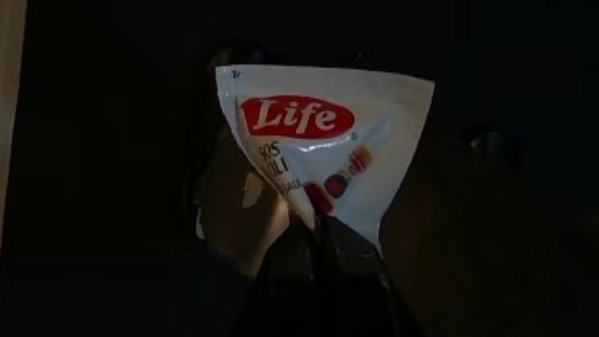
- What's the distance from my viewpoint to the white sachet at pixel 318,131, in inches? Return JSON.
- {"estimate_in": 4.9}
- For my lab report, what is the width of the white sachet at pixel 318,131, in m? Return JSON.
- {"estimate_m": 0.039}
